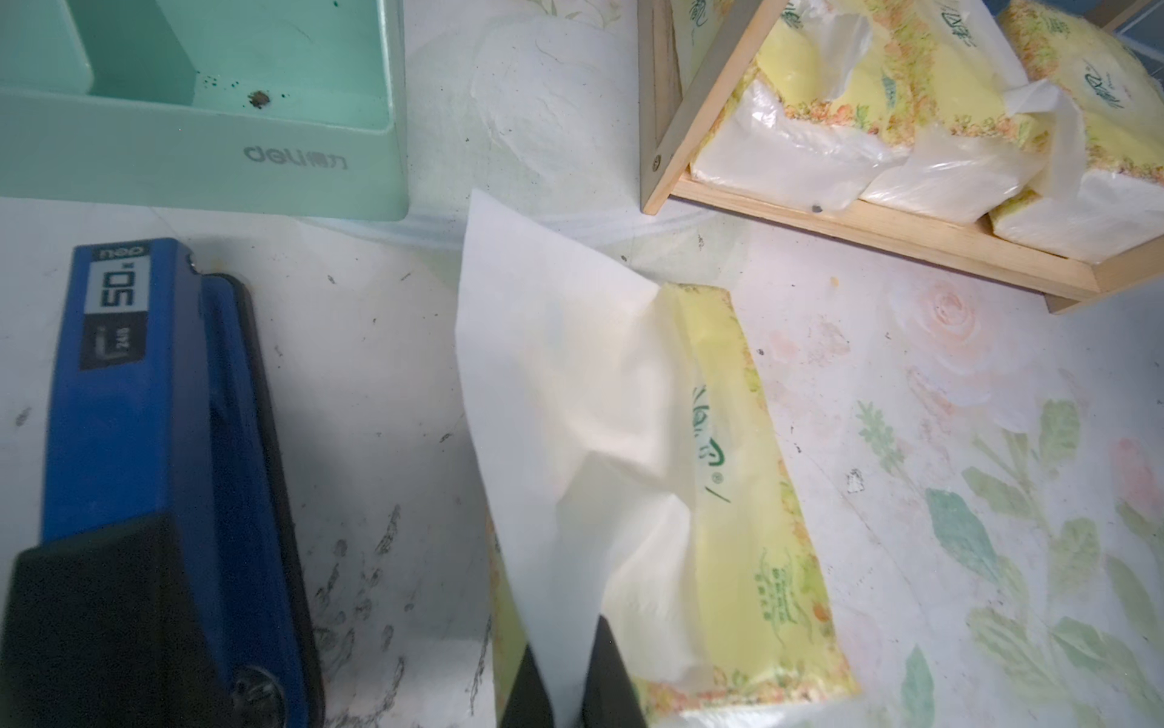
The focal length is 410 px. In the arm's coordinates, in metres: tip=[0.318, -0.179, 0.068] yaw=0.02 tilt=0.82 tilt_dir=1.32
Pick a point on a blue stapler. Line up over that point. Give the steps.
Blue stapler: pixel (143, 411)
Spot straight below the gripper: (569, 621)
Gap right in the image ≈ -0.101 m
Gap up in the image ≈ 0.045 m
Image right, in the arm's axes = (cos(yaw), sin(yaw)) = (cos(0.02), sin(0.02)) = (1.000, 0.020)
Image up, in the arm's axes = (-sin(yaw), cos(yaw)) = (-0.020, 1.000)
Move = gap right * image right + gap up * image up = -0.101 * (1.000, 0.020) + 0.045 * (-0.020, 1.000) = (-0.102, 0.043) m
Goal = tip + move = (0.318, -0.179) + (-0.102, 0.043) = (0.216, -0.136) m
Length of the move = sqrt((-0.102)^2 + 0.043^2) = 0.111 m
Already lined up (within 0.02 m)? 0.111 >= 0.02, so no
